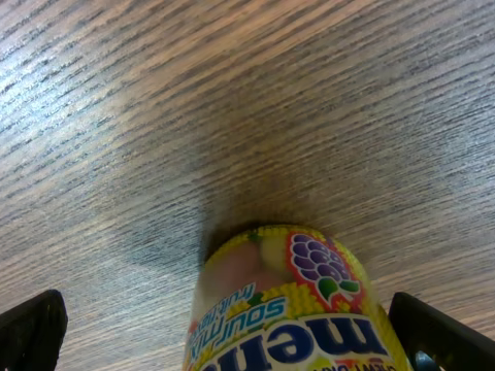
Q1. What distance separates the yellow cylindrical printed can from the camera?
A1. 7.5 cm

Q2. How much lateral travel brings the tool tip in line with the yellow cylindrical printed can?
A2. 1.4 cm to the right

